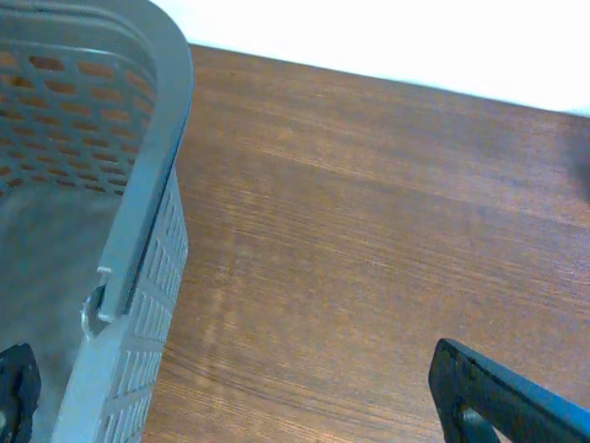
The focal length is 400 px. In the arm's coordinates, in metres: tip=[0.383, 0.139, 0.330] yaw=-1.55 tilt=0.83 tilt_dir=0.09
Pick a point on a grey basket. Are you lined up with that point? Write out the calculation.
Grey basket: at (16, 99)
Where the gripper would land if it went straight down: (260, 376)
Error right in the image ≈ -0.189 m
Error up in the image ≈ 0.201 m
Image right, in the arm's axes = (cos(yaw), sin(yaw)) = (cos(-1.55), sin(-1.55)) = (0.021, -1.000)
Image up, in the arm's axes = (-sin(yaw), cos(yaw)) = (1.000, 0.021)
Move = error right × image right + error up × image up = -0.189 × (0.021, -1.000) + 0.201 × (1.000, 0.021) = (0.197, 0.193) m
Goal = tip + move = (0.383, 0.139) + (0.197, 0.193) = (0.580, 0.332) m
Distance to move = √(0.197² + 0.193²) = 0.276 m
Lined up (within 0.02 m)? 0.276 ≥ 0.02, so no
